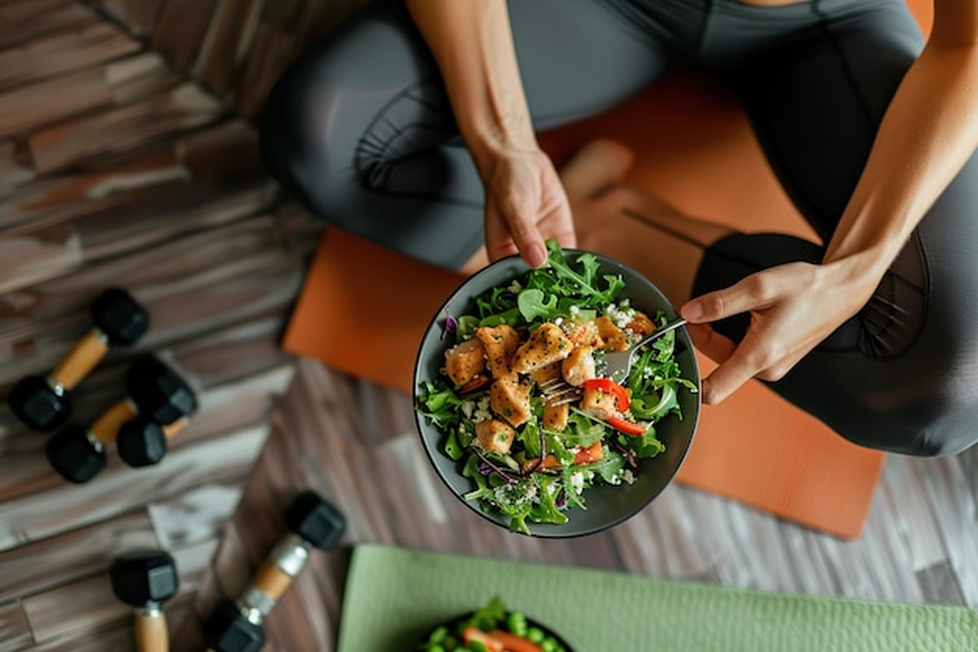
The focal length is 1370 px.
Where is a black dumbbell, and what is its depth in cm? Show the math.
Location: (105, 430)
Opposite edges: (55, 468), (180, 377)
Size in pixels = sqrt((180 - 55)**2 + (468 - 377)**2) = 155 px
Actual size ~ 14.5 cm
Distance = focal length * actual size / size in pixels = 1370 * 14.5 / 155 = 128.2 cm
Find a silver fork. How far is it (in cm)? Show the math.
Location: (610, 371)
Opposite edges: (546, 399), (685, 322)
Size in pixels = sqrt((685 - 546)**2 + (399 - 322)**2) = 159 px
Actual size ~ 11.8 cm
Distance = focal length * actual size / size in pixels = 1370 * 11.8 / 159 = 101.7 cm
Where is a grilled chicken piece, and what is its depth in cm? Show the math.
Location: (541, 349)
Opposite edges: (510, 368), (564, 335)
Size in pixels = sqrt((564 - 510)**2 + (368 - 335)**2) = 63 px
Actual size ~ 4.7 cm
Distance = focal length * actual size / size in pixels = 1370 * 4.7 / 63 = 102.2 cm
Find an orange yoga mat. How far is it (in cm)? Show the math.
Location: (696, 180)
Opposite edges: (330, 232), (883, 457)
Size in pixels = sqrt((883 - 330)**2 + (457 - 232)**2) = 597 px
Actual size ~ 58.9 cm
Distance = focal length * actual size / size in pixels = 1370 * 58.9 / 597 = 135.2 cm
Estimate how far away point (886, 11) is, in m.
1.163
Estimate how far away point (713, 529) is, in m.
1.358
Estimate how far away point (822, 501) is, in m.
1.354
